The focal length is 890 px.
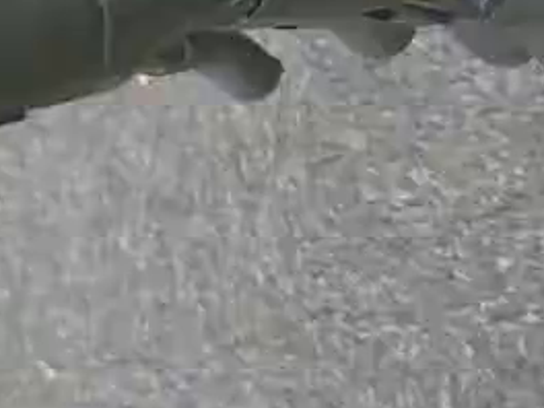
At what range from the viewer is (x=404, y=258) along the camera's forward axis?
0.730m

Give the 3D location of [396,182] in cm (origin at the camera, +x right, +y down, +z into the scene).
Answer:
(10.8, -1.8, 75.4)

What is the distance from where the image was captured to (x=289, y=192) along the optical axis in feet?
2.759

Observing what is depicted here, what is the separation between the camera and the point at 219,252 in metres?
0.895

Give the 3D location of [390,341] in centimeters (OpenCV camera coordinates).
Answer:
(10.0, 11.5, 72.5)

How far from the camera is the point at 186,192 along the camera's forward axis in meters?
0.946

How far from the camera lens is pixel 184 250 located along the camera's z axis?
933 millimetres

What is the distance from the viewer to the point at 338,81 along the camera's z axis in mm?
826

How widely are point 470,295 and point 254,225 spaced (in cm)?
25.9

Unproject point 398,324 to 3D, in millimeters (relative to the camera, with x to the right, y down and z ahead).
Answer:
(106, 100, 721)

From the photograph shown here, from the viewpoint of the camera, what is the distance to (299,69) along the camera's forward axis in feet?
2.835

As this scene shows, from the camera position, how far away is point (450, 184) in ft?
2.342

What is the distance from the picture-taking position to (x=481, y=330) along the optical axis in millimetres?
665
